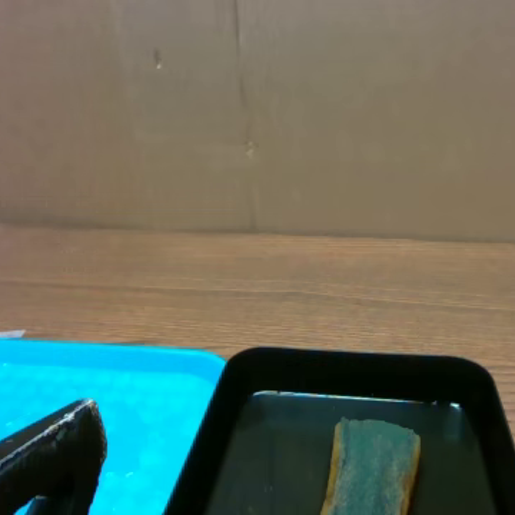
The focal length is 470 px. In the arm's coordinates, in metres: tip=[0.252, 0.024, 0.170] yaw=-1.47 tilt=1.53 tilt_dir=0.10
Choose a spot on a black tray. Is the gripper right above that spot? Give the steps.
Black tray: pixel (288, 392)
Where the gripper would land: below the picture
Gap right in the picture ≈ -0.030 m
Gap up in the picture ≈ 0.204 m
Picture right, in the arm's axes = (cos(yaw), sin(yaw)) = (cos(-1.47), sin(-1.47)) = (0.101, -0.995)
Picture up, in the arm's axes = (-sin(yaw), cos(yaw)) = (0.995, 0.101)
Move = gap right · picture right + gap up · picture up = -0.030 · (0.101, -0.995) + 0.204 · (0.995, 0.101) = (0.200, 0.050) m
Goal = tip + move = (0.252, 0.024) + (0.200, 0.050) = (0.452, 0.074) m
Distance to move = √(0.200² + 0.050²) = 0.206 m
Lined up (within 0.02 m)? 0.206 ≥ 0.02, so no
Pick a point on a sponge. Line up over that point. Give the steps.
Sponge: pixel (376, 445)
Where the gripper would land: below the picture
Gap right in the picture ≈ 0.031 m
Gap up in the picture ≈ 0.133 m
Picture right, in the arm's axes = (cos(yaw), sin(yaw)) = (cos(-1.47), sin(-1.47)) = (0.101, -0.995)
Picture up, in the arm's axes = (-sin(yaw), cos(yaw)) = (0.995, 0.101)
Move = gap right · picture right + gap up · picture up = 0.031 · (0.101, -0.995) + 0.133 · (0.995, 0.101) = (0.135, -0.017) m
Goal = tip + move = (0.252, 0.024) + (0.135, -0.017) = (0.387, 0.007) m
Distance to move = √(0.135² + (-0.017)²) = 0.136 m
Lined up already (within 0.02 m)? 0.136 ≥ 0.02, so no
